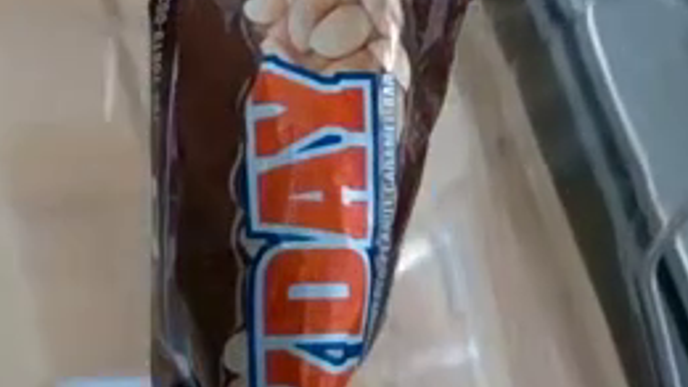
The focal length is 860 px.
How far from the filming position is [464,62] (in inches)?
12.74

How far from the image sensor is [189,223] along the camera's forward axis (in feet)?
0.275

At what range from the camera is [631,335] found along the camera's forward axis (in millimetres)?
300

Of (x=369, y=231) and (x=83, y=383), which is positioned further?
(x=83, y=383)

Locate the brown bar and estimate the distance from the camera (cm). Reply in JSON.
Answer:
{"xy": [313, 223], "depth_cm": 8.1}

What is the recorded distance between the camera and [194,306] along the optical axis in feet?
0.273

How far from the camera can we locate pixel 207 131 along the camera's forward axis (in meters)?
0.083

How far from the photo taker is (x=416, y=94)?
87 mm

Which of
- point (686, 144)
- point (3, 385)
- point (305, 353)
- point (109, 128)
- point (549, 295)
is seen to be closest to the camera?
point (305, 353)

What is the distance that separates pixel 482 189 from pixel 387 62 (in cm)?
22.6

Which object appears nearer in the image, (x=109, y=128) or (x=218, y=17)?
(x=218, y=17)

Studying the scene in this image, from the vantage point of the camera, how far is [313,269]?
0.263 feet

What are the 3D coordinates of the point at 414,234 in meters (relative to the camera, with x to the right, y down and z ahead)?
(0.021, 0.014, 0.290)

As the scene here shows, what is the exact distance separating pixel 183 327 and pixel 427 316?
202 mm

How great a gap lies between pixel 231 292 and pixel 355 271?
1.2cm

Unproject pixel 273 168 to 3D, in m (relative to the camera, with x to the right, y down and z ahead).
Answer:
(-0.007, -0.002, 0.081)

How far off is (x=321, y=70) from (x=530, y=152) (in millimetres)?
246

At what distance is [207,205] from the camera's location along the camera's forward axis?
83 mm
